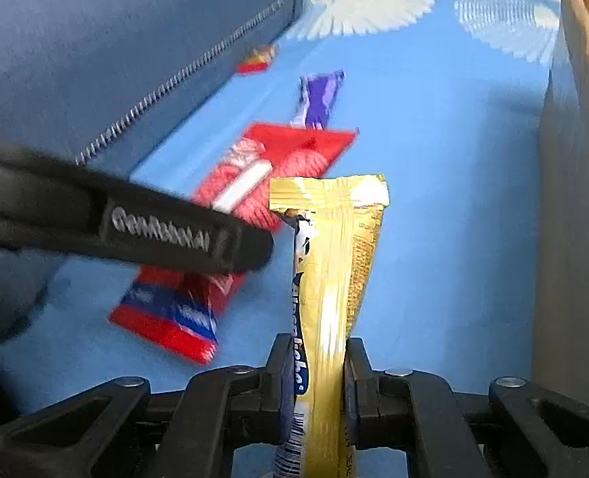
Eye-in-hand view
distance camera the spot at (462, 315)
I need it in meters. 0.246 m.
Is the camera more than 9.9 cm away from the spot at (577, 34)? yes
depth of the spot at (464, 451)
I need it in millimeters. 65 mm from the camera.
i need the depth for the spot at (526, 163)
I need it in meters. I'd say 0.333 m.
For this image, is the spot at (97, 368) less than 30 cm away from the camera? yes
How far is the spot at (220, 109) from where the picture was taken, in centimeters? The depth is 43.3 cm.
